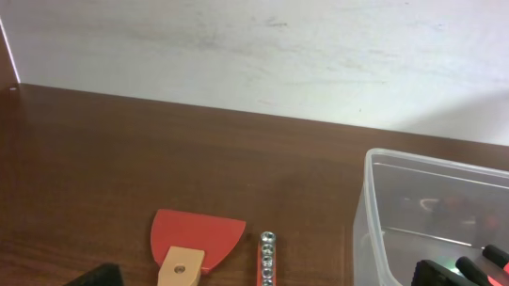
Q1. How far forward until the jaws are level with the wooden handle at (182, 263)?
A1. 14.0 cm

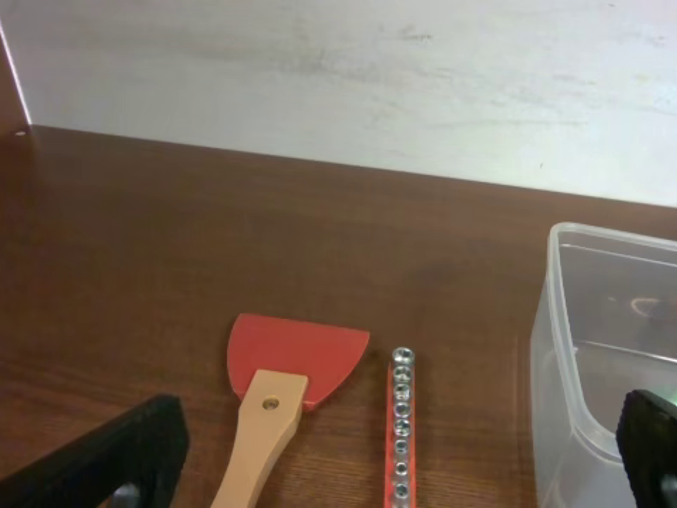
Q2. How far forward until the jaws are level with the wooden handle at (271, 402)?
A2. 13.7 cm

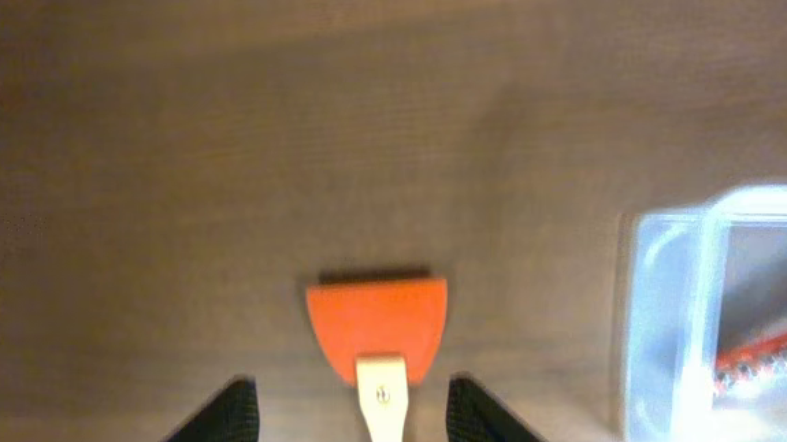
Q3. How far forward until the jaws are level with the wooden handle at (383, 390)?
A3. 17.1 cm

